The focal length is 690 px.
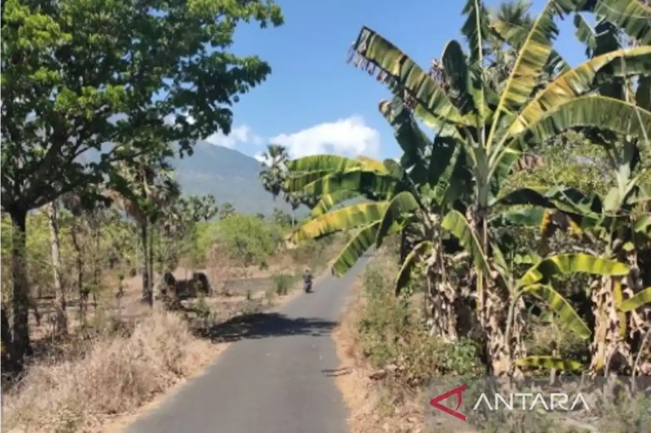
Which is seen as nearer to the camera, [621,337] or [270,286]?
[621,337]

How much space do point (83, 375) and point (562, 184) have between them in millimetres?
9282

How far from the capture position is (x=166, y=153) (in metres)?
21.5

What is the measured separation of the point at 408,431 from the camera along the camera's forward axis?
9.38 m

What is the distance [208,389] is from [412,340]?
501cm

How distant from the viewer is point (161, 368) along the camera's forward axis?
48.4ft

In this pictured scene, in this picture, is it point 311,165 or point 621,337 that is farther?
point 311,165

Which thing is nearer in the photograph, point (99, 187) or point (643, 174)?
point (643, 174)

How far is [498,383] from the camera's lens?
388 inches

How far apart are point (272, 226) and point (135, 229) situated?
2876 cm

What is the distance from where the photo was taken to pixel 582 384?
9.80 meters

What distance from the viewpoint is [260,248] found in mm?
56188

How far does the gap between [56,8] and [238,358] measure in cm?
992

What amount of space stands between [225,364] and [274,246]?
41.7 m

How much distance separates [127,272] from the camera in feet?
138

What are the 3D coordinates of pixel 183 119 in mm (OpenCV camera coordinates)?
(-4165, -2854, 20297)

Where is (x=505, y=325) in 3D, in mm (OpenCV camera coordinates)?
(2688, 1627, 10328)

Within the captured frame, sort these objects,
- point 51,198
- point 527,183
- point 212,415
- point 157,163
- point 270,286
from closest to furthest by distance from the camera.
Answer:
point 212,415 → point 527,183 → point 51,198 → point 157,163 → point 270,286

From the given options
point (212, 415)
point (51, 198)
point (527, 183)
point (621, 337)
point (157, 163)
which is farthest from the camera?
point (157, 163)

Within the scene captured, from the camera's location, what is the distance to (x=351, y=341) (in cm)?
1762

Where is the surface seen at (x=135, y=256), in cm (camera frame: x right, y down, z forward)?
(-1366, 286, 4969)

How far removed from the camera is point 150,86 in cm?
1844

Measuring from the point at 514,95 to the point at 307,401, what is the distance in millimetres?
6499
